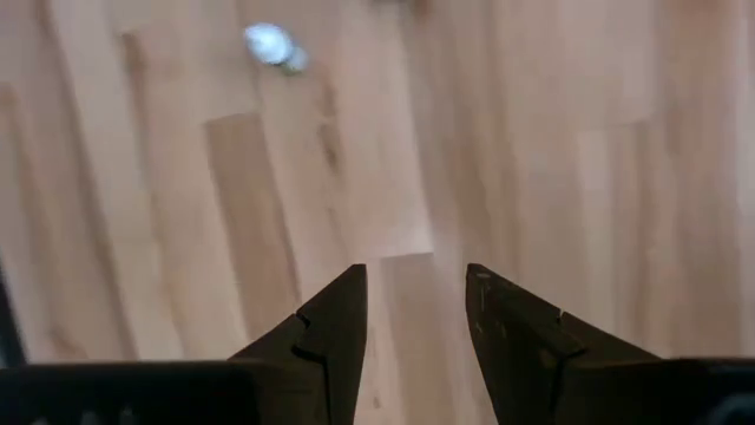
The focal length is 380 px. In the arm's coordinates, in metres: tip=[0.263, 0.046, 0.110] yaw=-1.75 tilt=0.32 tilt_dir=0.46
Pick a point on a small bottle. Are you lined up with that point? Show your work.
Small bottle: pixel (271, 45)
Where the gripper would land: (441, 225)
Gap right in the picture ≈ -0.083 m
Gap up in the picture ≈ 0.093 m
Picture right, in the arm's axes = (cos(yaw), sin(yaw)) = (cos(-1.75), sin(-1.75)) = (-0.178, -0.984)
Picture up, in the arm's axes = (-sin(yaw), cos(yaw)) = (0.984, -0.178)
Move = gap right × picture right + gap up × picture up = -0.083 × (-0.178, -0.984) + 0.093 × (0.984, -0.178) = (0.106, 0.065) m
New position = tip + move = (0.263, 0.046) + (0.106, 0.065) = (0.369, 0.111) m
Length of the move = √(0.106² + 0.065²) = 0.124 m
Lined up (within 0.02 m)? 0.124 ≥ 0.02, so no
